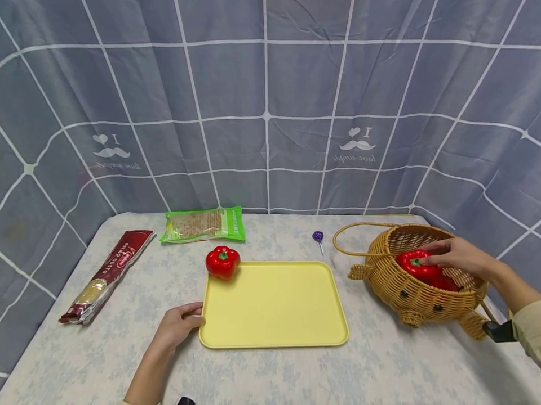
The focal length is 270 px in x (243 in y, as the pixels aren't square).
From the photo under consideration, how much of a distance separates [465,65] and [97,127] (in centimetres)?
82.4

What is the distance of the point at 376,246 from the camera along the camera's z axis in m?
0.612

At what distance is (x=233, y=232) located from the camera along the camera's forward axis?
2.418 feet

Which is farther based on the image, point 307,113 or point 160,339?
point 307,113

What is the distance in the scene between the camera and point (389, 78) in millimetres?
573

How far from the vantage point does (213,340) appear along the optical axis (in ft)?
1.722

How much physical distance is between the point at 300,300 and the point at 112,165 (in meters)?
0.608

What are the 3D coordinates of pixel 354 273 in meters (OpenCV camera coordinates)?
(0.189, 0.179, 0.603)

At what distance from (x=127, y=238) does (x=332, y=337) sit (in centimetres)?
56.1

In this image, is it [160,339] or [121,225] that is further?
[121,225]

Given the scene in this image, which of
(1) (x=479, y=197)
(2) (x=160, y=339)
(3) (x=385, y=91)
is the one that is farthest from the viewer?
(1) (x=479, y=197)

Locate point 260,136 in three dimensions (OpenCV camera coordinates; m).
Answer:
(-0.026, -0.184, 0.666)

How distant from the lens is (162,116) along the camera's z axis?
59.6cm

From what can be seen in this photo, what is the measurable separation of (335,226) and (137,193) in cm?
59.8

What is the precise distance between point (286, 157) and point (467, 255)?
451mm

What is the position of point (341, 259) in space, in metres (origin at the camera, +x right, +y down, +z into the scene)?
(0.192, 0.171, 0.725)

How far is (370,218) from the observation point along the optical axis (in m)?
0.853

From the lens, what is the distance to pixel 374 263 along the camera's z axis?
1.940ft

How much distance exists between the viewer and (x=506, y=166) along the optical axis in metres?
0.627

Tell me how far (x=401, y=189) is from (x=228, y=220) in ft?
1.747

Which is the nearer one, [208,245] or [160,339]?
[160,339]

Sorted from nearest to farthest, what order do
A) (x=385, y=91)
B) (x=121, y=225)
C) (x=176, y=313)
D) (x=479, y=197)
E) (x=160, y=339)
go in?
(x=160, y=339), (x=176, y=313), (x=385, y=91), (x=479, y=197), (x=121, y=225)

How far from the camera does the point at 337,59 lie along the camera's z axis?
540 mm
